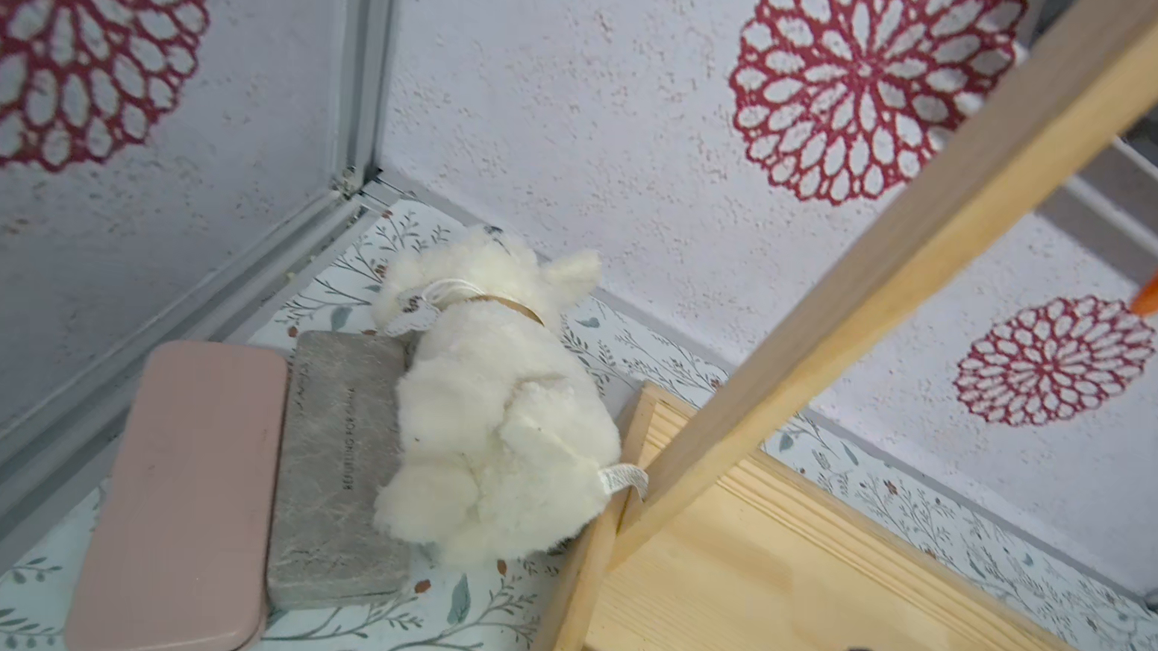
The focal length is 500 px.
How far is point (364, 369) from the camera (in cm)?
32.1
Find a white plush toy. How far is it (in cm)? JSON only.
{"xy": [498, 487], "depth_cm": 26.9}
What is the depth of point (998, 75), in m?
0.39
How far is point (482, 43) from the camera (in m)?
0.45
